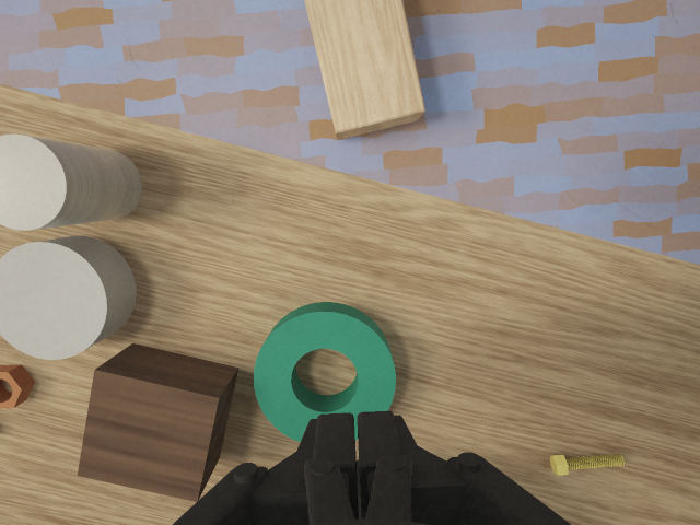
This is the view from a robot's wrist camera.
the camera and the point at column 76, row 458 more than 15 cm apart? Format: JSON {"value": true}
So how far away from us is the cylinder at pixel column 63, row 183 in this picture (centimeters)? Format: JSON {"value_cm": 16.8}
What depth does the camera see the nut at pixel column 18, row 383 at (centimeters)? Format: JSON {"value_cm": 23.4}
